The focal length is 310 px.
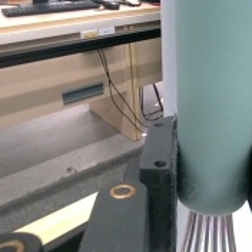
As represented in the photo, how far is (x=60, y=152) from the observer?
1888mm

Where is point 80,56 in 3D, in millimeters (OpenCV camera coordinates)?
(-207, -332, 1538)

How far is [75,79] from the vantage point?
5.151 feet

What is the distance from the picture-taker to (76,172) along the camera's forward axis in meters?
1.71

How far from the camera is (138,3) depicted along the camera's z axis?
1.70m

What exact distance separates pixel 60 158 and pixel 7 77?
1.922 feet

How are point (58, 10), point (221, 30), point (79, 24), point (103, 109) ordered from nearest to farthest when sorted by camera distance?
point (221, 30) → point (79, 24) → point (58, 10) → point (103, 109)

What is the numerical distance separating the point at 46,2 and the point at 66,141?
31.57 inches

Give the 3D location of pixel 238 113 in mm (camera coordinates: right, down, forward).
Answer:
(30, -3, 78)

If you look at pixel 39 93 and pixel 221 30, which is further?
pixel 39 93

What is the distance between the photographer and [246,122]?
81 mm

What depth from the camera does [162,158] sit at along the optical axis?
0.08 m

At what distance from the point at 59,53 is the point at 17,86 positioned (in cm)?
41.2

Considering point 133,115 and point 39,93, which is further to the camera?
point 133,115

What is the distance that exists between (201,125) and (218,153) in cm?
1.0

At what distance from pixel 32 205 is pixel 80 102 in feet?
1.78

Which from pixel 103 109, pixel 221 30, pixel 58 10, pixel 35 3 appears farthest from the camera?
pixel 103 109

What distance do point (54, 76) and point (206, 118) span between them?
1.50 m

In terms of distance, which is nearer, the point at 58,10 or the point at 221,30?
the point at 221,30

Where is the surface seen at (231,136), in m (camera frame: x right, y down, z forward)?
(0.029, 0.003, 0.081)

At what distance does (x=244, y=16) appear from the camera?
0.223ft

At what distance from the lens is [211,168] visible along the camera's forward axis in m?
0.09

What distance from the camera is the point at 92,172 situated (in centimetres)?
172.1
